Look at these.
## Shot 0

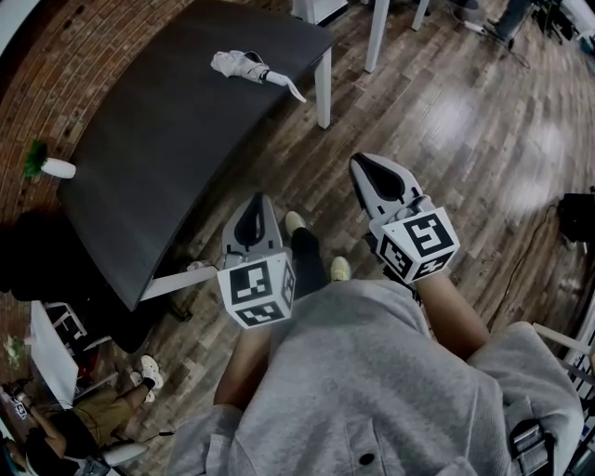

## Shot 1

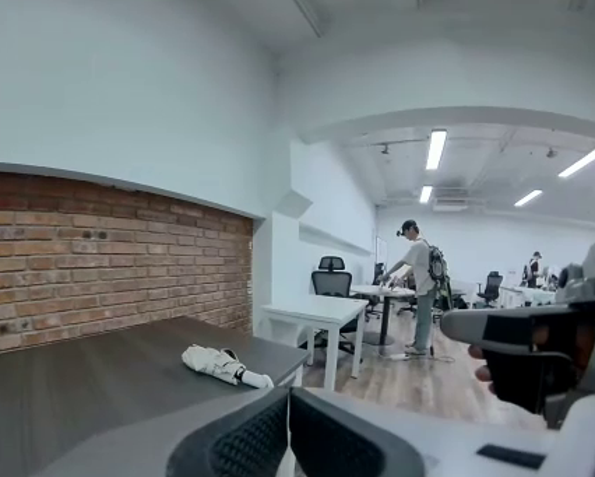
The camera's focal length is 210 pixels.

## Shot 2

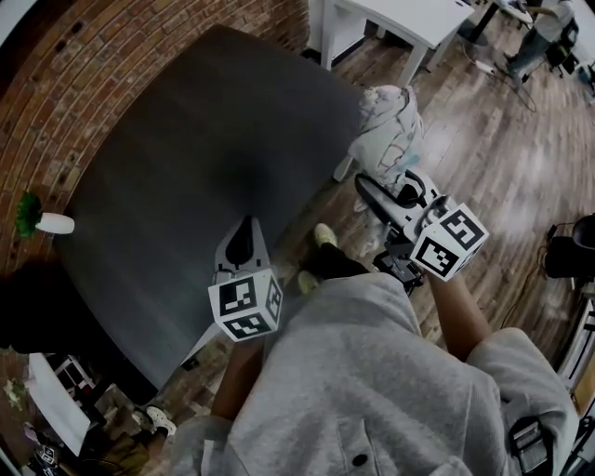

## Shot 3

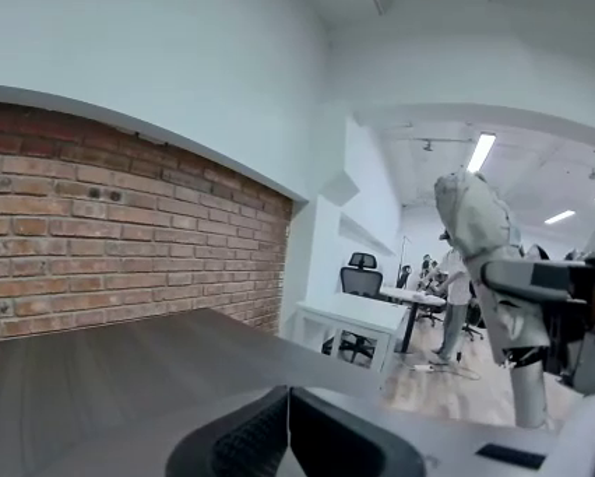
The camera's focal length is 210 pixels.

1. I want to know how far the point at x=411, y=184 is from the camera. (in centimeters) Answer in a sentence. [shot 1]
The point at x=411, y=184 sits about 555 centimeters away.
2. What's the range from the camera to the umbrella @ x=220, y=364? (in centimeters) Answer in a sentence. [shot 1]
It's roughly 47 centimeters from the lens.
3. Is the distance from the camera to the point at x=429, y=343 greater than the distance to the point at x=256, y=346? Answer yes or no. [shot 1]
Yes.
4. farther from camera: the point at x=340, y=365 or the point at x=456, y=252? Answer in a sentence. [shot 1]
I'd go with the point at x=456, y=252.
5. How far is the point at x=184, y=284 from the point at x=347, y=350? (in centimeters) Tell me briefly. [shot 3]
198 centimeters or so.
